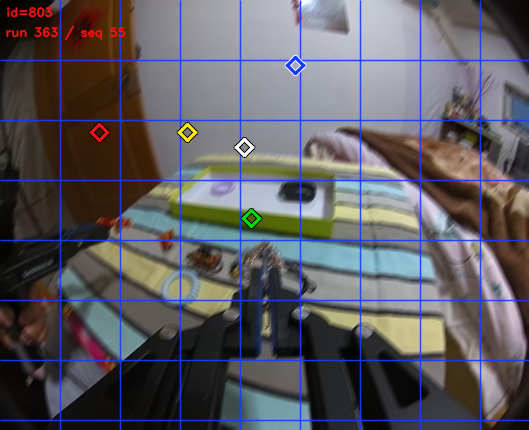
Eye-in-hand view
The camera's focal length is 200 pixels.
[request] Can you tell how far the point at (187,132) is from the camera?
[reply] The point at (187,132) lies at roughly 1265 mm from the camera.
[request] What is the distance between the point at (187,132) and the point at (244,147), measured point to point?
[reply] The 3D distance between the point at (187,132) and the point at (244,147) comes to 435 mm.
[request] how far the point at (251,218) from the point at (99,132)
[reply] The segment joining the point at (251,218) and the point at (99,132) has a length of 1241 mm.
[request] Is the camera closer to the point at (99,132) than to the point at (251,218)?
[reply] Nope
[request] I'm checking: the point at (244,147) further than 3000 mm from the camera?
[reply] Nope
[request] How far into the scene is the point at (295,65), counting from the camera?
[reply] The range from the camera to the point at (295,65) is 1071 mm.
